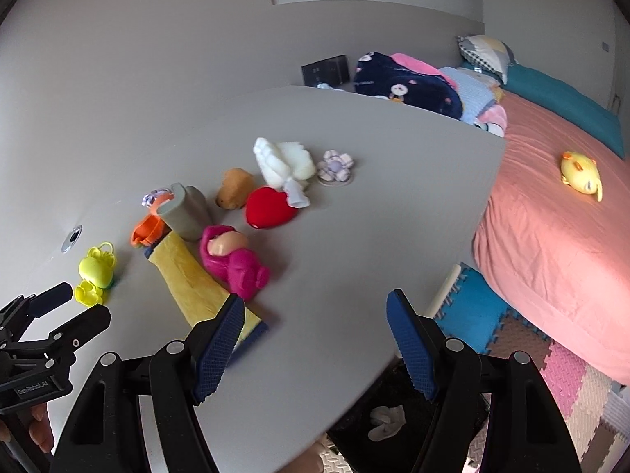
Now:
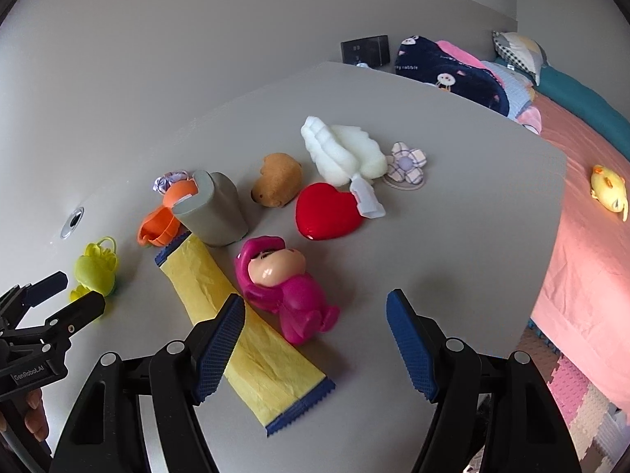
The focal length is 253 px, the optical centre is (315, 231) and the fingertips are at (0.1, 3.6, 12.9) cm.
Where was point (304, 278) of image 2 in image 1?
[246, 250]
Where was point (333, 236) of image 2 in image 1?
[272, 225]
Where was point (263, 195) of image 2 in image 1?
[223, 200]
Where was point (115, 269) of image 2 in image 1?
[113, 266]
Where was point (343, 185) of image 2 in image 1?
[280, 186]
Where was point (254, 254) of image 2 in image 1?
[212, 237]
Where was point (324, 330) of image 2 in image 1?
[258, 287]
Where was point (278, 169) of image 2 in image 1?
[234, 180]
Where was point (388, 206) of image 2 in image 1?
[316, 199]
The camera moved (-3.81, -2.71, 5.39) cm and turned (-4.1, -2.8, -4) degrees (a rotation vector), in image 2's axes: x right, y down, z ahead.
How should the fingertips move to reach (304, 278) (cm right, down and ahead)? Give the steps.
Match in image 1: (246, 250)
Lens distortion: small
Corrected for the turn = (246, 250) rotated by (4.1, 2.8, 4) degrees = (259, 227)
Parallax in y = 227 - 278 = -51 px
Pixels from centre = 227 - 231 = -4 px
Depth = (focal length * move down - pixels from centre * move ahead) / parallax = (253 * (-2.71) - (-4) * 5.39) / (-51) = (-685.63 - (-21.56)) / (-51) = -664.07 / (-51) = 13.0 cm
Right of the camera = (x - centre x) * depth / focal length = (304 - 315) * 13.0 / 253 = -0.6 cm
Down from the camera = (y - centre y) * depth / focal length = (278 - 231) * 13.0 / 253 = 2.4 cm
From the fingertips = (right, down, depth) - fingertips = (-0.6, 2.4, 13.0) - (0.1, 3.6, 12.9) = (-0.7, -1.2, 0.1) cm
Between the fingers? maybe
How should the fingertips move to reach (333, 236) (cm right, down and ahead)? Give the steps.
Match in image 1: (272, 225)
Lens distortion: small
Corrected for the turn = (272, 225) rotated by (4.1, 2.8, 4) degrees = (286, 204)
Parallax in x = 286 - 333 = -47 px
Pixels from centre = 286 - 315 = -29 px
Depth = (focal length * move right - pixels from centre * move ahead) / parallax = (253 * (-3.81) - (-29) * 5.39) / (-47) = (-963.93 - (-156.31)) / (-47) = -807.62 / (-47) = 17.2 cm
Right of the camera = (x - centre x) * depth / focal length = (333 - 315) * 17.2 / 253 = 1.2 cm
Down from the camera = (y - centre y) * depth / focal length = (236 - 231) * 17.2 / 253 = 0.3 cm
From the fingertips = (right, down, depth) - fingertips = (1.2, 0.3, 17.2) - (0.1, 3.6, 12.9) = (1.1, -3.3, 4.3) cm
Between the fingers? no
